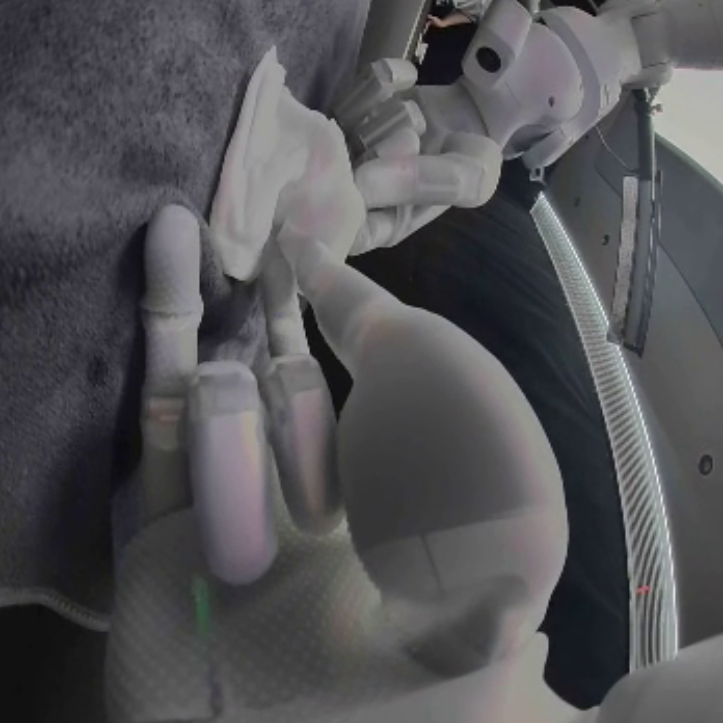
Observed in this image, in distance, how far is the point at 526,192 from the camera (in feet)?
6.228

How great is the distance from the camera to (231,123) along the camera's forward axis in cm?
8.3

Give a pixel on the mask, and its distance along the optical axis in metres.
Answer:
(275, 158), 0.104 metres

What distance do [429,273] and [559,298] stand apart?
96.1cm

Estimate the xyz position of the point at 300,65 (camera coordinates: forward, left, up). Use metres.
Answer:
(0.107, 0.030, 0.120)

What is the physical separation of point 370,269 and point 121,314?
1.119 metres

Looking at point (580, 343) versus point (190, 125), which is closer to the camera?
point (190, 125)

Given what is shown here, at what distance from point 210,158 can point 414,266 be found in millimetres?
1214

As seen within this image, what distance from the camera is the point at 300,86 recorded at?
118mm

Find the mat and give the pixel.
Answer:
[25, 111]

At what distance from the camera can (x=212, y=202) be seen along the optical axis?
0.094 meters

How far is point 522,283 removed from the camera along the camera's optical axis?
140.5 centimetres

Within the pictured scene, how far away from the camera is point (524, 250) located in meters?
1.599

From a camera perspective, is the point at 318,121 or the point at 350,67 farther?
the point at 350,67

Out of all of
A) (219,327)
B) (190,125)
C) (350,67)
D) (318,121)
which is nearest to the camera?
(190,125)

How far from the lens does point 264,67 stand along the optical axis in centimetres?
8.1

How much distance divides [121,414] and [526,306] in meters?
1.594

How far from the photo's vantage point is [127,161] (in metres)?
0.047

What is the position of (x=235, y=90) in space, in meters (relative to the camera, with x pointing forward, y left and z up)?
(0.075, 0.045, 0.078)
